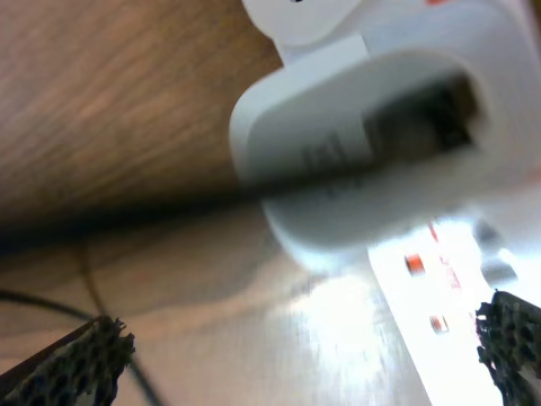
The distance between the lens and the point at 273,220 is 9.3cm.
The distance between the lens and the point at 100,256 is 19.0cm.
The distance between the lens and the point at 326,257 is 9.2cm.
The distance between the lens and the point at 514,292 is 10.6cm.
The distance between the lens and the point at 257,238 is 15.9cm.
